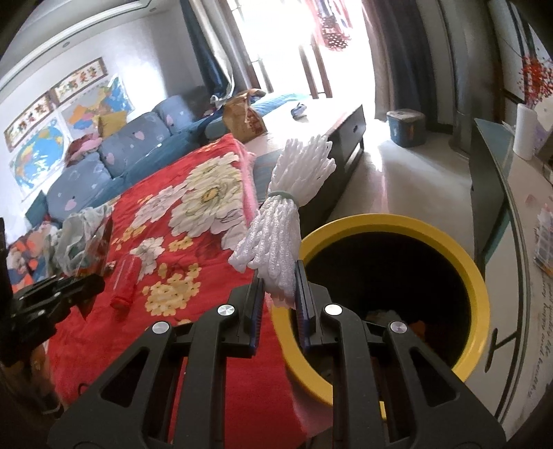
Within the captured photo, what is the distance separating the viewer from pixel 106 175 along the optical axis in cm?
189.6

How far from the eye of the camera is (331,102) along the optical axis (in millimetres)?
1286

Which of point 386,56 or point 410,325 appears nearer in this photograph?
point 410,325

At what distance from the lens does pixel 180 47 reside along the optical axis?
7.536 ft

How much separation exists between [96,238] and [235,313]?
15.2 centimetres

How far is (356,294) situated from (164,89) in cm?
346.4

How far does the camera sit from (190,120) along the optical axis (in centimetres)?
254.2

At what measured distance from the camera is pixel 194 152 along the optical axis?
672 mm

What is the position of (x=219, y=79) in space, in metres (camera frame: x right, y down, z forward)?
(-0.709, -1.736, 2.152)

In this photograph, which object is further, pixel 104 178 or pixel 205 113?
pixel 205 113

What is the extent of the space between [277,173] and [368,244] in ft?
0.678

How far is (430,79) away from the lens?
1.080 metres

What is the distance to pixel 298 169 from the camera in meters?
0.154

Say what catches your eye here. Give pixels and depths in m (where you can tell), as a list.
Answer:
- crumpled clear plastic bag [74,238]
- yellow bin [480,286]
- blue sofa [138,145]: 2.108 m
- blue bucket [406,127]: 1.253 m
- paper roll [525,131]
- glass-topped bench [498,193]

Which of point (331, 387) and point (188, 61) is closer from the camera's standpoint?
point (331, 387)

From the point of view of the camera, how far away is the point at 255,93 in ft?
7.150

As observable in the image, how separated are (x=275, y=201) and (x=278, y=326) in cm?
12.2

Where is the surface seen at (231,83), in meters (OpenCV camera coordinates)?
(-0.562, -1.684, 2.196)
